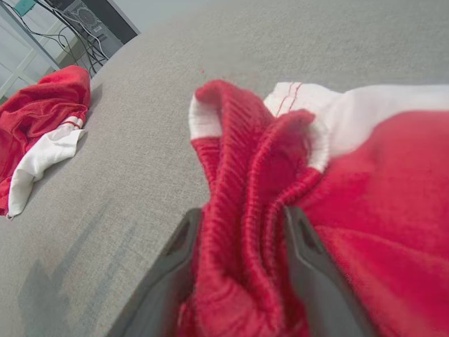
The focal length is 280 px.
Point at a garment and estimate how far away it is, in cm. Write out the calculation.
Location: (32, 132)
Opposite edges: (2, 105), (61, 160)
Size in the image = sqrt((61 - 2)**2 + (160 - 105)**2) = 81 px
True size ~ 8.8 cm
Depth = focal length * true size / size in the image = 280 * 8.8 / 81 = 30.4 cm
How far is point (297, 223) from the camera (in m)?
0.10
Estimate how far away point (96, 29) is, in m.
1.46
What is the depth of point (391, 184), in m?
0.10
